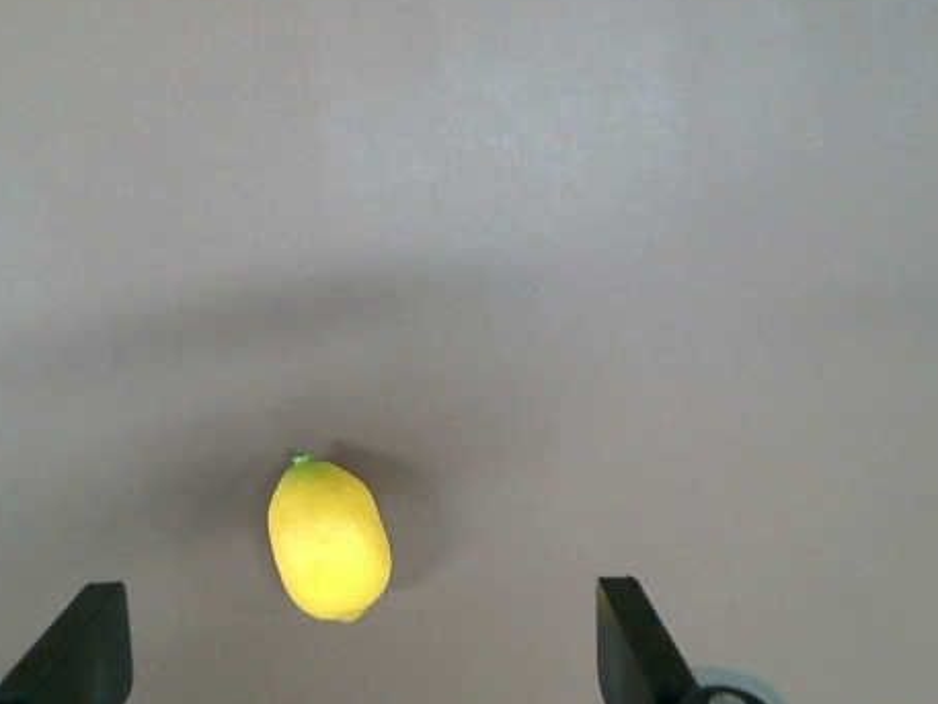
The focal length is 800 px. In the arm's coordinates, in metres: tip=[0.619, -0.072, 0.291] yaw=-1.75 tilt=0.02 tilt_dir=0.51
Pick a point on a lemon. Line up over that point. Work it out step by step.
Lemon: pixel (323, 518)
Where the gripper would land: (401, 356)
Offset right in the image ≈ -0.041 m
Offset up in the image ≈ -0.077 m
Image right, in the arm's axes = (cos(yaw), sin(yaw)) = (cos(-1.75), sin(-1.75)) = (-0.178, -0.984)
Image up, in the arm's axes = (-sin(yaw), cos(yaw)) = (0.984, -0.178)
Move = offset right × image right + offset up × image up = -0.041 × (-0.178, -0.984) + (-0.077) × (0.984, -0.178) = (-0.068, 0.054) m
New position = tip + move = (0.619, -0.072) + (-0.068, 0.054) = (0.551, -0.018) m
Distance to move = √((-0.068)² + 0.054²) = 0.087 m
Lined up to begin with (within 0.02 m)? 0.087 ≥ 0.02, so no
